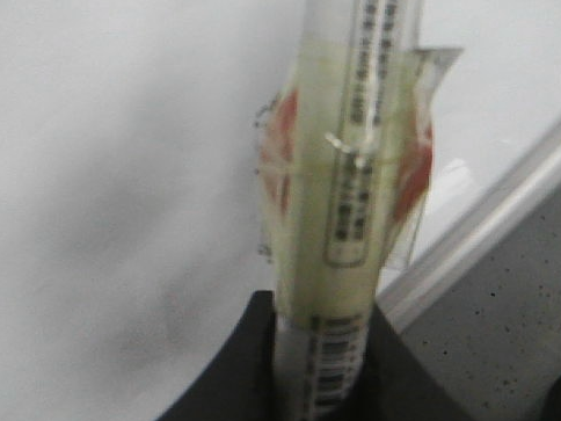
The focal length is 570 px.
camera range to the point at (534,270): 0.964 m
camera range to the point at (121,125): 0.149 m
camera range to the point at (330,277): 0.080 m
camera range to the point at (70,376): 0.188 m
